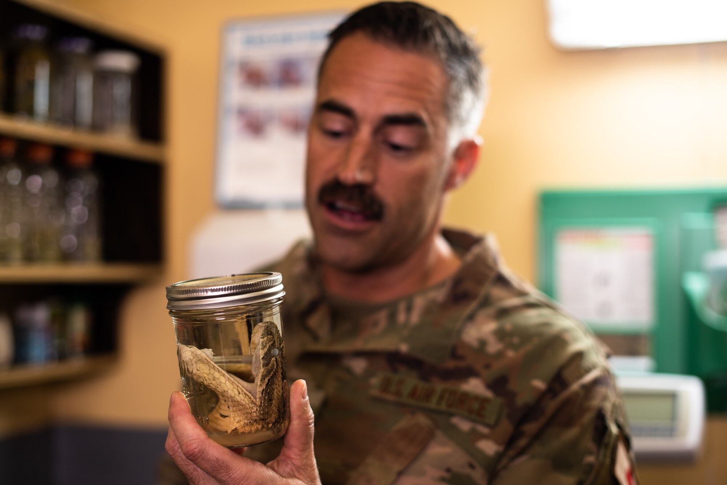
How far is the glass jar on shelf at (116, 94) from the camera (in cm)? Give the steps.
Edge pixels: (117, 50), (113, 135)
Actual size ≈ 23.2 cm
Apparent size = sqrt((117 - 113)^2 + (135 - 50)^2) = 85 px
Focal length ≈ 670 px
Depth = focal length * actual size / apparent size = 670 * 23.2 / 85 = 182.9 cm
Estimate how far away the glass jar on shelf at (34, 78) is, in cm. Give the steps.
Edge pixels: (31, 24), (31, 117)
Actual size ≈ 22.4 cm
Apparent size = 117 - 24 = 93 px
Depth = focal length * actual size / apparent size = 670 * 22.4 / 93 = 161.4 cm
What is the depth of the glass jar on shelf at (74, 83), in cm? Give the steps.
Edge pixels: (73, 36), (71, 126)
Actual size ≈ 23.0 cm
Apparent size = sqrt((73 - 71)^2 + (126 - 36)^2) = 90 px
Depth = focal length * actual size / apparent size = 670 * 23.0 / 90 = 171.2 cm
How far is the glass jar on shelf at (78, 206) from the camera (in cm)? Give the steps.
Edge pixels: (81, 149), (80, 261)
Actual size ≈ 30.3 cm
Apparent size = sqrt((81 - 80)^2 + (261 - 149)^2) = 112 px
Depth = focal length * actual size / apparent size = 670 * 30.3 / 112 = 181.3 cm
